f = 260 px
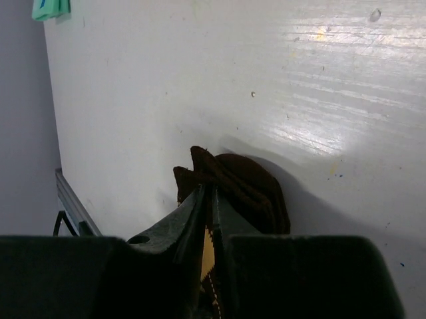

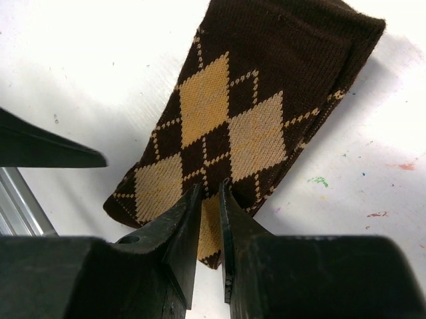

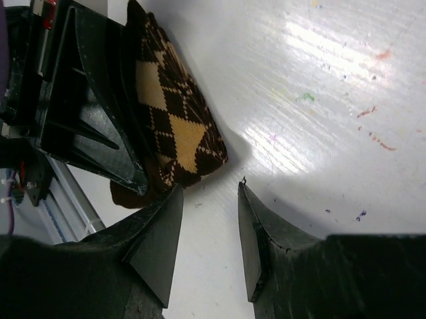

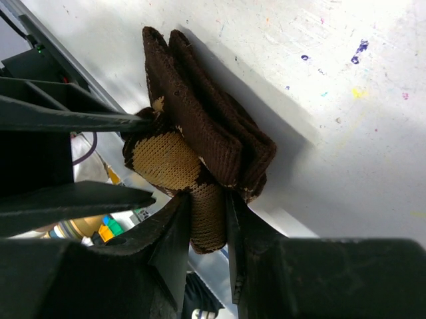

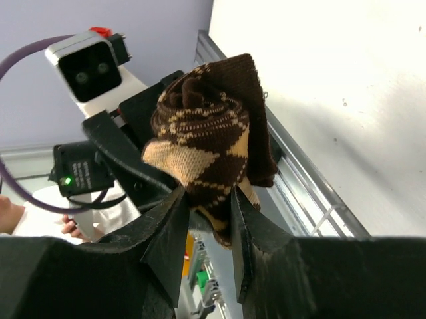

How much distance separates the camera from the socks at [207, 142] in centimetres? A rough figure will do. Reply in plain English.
12 cm or so.
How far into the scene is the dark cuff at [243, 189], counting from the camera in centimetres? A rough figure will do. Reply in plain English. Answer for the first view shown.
Depth: 14 cm.
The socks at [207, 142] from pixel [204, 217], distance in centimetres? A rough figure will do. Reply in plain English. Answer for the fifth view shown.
About 4 cm apart.
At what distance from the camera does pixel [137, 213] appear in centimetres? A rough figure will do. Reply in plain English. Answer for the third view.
Looks like 10 cm.
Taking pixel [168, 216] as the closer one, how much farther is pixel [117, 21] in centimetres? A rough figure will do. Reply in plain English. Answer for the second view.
Roughly 10 cm farther from the camera.
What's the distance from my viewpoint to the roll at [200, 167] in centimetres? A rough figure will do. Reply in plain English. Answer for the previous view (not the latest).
13 cm, roughly.
